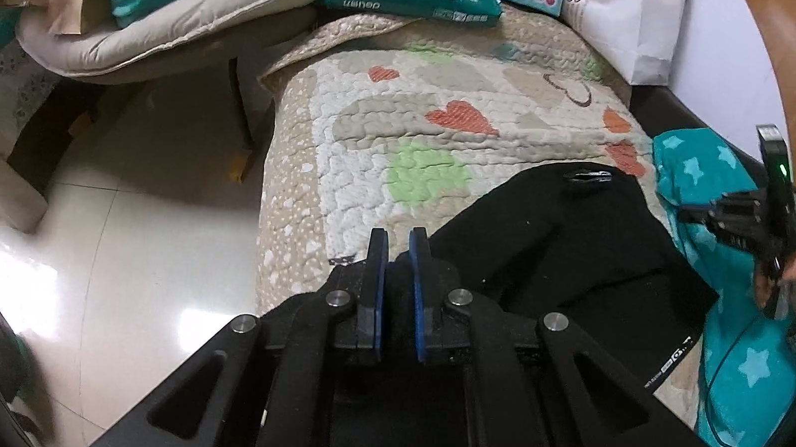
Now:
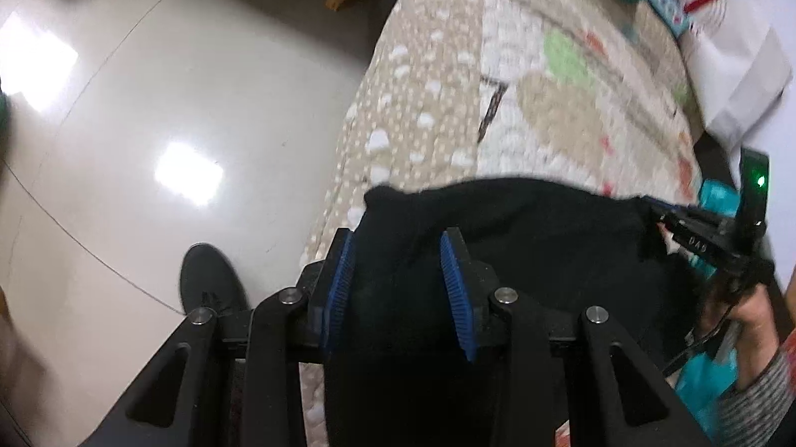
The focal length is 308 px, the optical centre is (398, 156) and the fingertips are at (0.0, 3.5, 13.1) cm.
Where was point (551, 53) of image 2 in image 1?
[399, 180]
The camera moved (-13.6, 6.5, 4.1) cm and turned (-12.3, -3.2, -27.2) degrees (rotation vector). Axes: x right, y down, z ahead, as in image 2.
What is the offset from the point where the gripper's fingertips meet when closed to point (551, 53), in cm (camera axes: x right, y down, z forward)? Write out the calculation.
In image 1: (399, 180)
Lens distortion: too large to triangulate
Depth by eye ≈ 27.9 cm
Right of the camera ≈ 15.8 cm
Down from the camera ≈ -10.6 cm
From the fingertips = (right, down, depth) - fingertips = (15.8, -10.6, 27.9) - (0.0, 3.5, 13.1) = (15.8, -14.1, 14.8) cm
Is that point where the fingertips would close? no
